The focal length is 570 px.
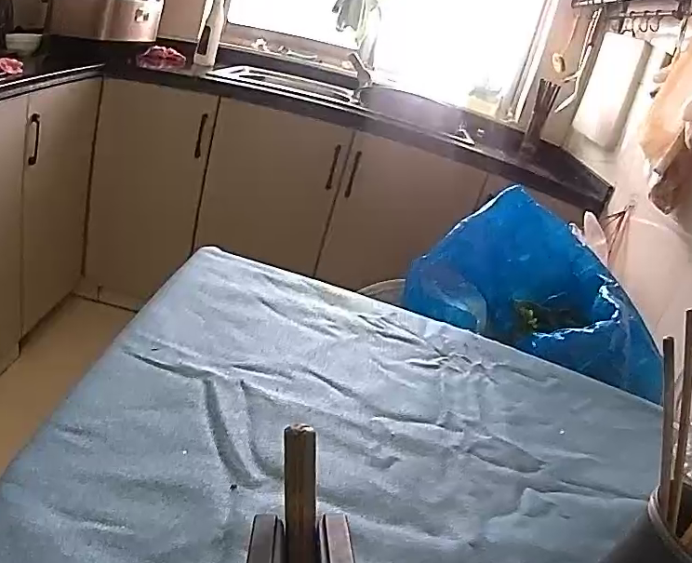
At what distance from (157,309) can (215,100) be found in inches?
43.96

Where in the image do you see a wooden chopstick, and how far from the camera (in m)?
[300, 495], 0.112 m

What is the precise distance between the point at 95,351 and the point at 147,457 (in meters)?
1.34

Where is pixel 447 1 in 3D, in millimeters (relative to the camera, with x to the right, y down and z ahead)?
(380, -1035, 1894)

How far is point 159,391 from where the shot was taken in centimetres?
40.9

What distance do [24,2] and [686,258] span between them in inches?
82.67

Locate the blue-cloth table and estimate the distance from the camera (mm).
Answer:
[212, 449], 374 mm

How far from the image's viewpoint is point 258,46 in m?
1.99

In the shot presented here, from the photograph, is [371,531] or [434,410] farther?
[434,410]

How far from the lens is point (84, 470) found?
12.50 inches

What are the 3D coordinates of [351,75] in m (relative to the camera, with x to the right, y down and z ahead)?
(0.027, -0.727, 1.922)

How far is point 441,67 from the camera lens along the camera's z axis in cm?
199.4

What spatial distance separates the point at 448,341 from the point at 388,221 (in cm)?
98.3

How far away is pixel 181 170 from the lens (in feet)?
5.13

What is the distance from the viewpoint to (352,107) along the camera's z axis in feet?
4.96

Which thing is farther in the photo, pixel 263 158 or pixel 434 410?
pixel 263 158

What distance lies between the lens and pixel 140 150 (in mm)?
1547

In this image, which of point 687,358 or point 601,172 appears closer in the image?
point 687,358

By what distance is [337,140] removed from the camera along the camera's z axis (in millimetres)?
1498
